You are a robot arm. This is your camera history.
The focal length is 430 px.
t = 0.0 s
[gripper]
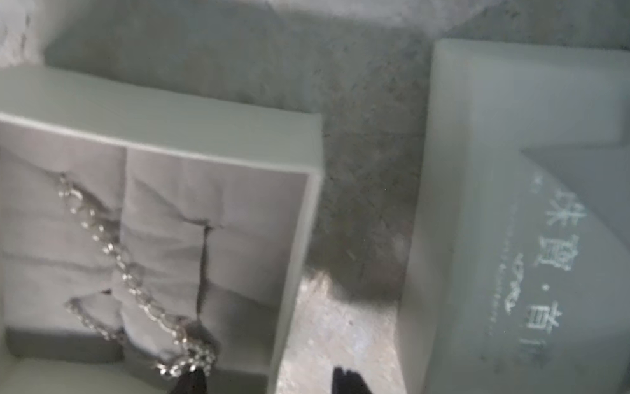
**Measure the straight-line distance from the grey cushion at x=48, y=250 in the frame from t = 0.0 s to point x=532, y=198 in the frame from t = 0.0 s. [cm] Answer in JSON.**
{"value_cm": 10.9}

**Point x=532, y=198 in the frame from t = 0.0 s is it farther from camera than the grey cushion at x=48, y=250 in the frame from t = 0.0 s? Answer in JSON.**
{"value": false}

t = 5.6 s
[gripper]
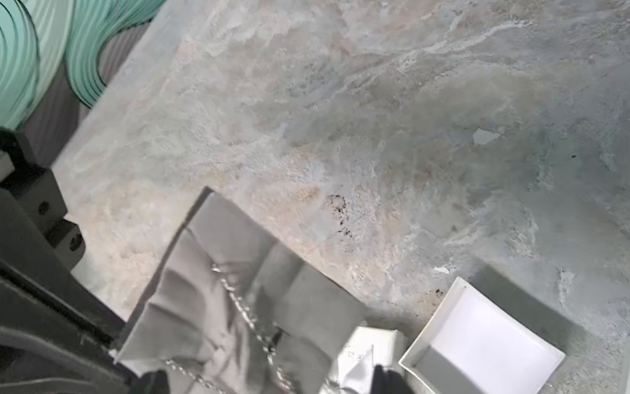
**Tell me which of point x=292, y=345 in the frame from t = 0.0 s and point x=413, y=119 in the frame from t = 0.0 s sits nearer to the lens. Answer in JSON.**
{"value": "point x=413, y=119 in the frame from t = 0.0 s"}

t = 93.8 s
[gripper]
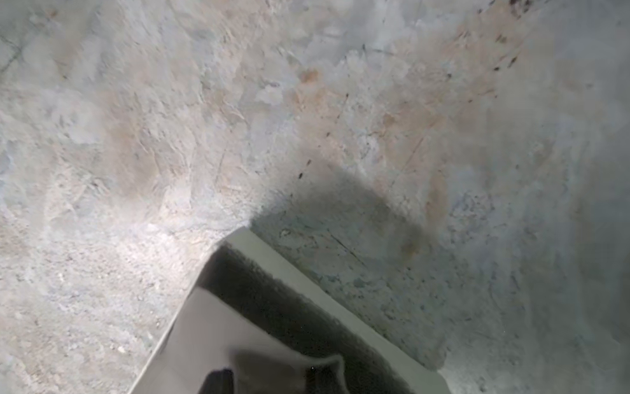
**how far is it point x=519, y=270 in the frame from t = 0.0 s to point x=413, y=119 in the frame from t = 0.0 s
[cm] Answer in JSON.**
{"value_cm": 3.6}

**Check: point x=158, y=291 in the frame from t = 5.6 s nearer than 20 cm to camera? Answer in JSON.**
{"value": true}

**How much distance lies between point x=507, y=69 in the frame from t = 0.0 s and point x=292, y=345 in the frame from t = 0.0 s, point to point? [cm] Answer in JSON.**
{"value_cm": 8.5}

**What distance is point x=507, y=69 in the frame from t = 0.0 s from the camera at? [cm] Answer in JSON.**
{"value_cm": 7.6}

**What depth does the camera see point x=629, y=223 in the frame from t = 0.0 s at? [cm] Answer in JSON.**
{"value_cm": 8.1}

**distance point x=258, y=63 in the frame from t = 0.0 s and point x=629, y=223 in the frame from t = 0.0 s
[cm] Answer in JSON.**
{"value_cm": 7.4}

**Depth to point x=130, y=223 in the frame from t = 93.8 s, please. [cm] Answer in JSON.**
{"value_cm": 14.0}

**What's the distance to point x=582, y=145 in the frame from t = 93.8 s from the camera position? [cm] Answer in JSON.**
{"value_cm": 12.1}

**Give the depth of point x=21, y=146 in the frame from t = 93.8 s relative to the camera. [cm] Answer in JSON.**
{"value_cm": 14.1}

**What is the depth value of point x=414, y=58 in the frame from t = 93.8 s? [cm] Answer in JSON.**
{"value_cm": 12.2}

